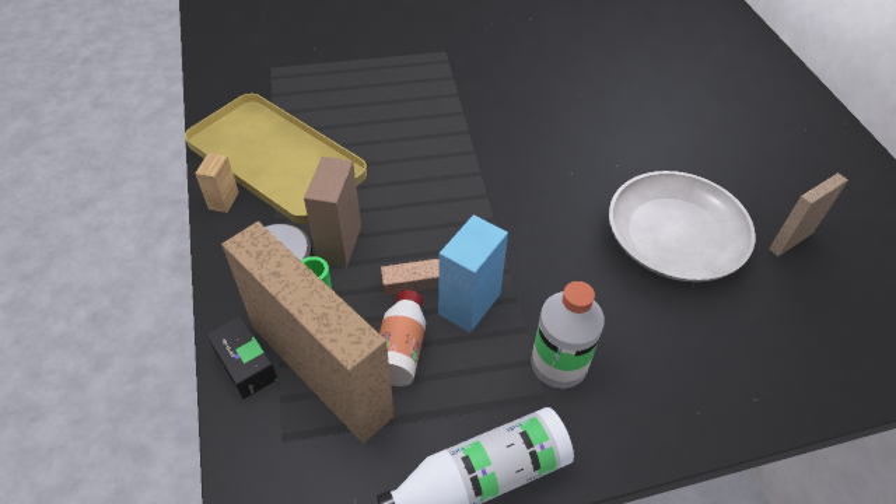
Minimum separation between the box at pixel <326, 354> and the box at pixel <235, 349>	0.8 cm
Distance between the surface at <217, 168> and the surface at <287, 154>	13.3 cm
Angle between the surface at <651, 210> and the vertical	90°
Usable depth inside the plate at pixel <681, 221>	2.2 cm
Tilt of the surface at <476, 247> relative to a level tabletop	0°
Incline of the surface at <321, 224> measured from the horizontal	90°
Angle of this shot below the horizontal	51°
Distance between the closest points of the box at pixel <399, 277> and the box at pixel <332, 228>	4.7 cm
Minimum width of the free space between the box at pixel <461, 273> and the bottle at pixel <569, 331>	7.2 cm
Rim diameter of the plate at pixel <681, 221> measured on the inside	17.5 cm
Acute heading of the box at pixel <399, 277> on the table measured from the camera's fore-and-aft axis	78°
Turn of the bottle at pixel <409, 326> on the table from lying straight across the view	80°
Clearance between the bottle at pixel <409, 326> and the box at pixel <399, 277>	1.9 cm
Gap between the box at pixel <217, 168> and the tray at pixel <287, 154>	1.1 cm
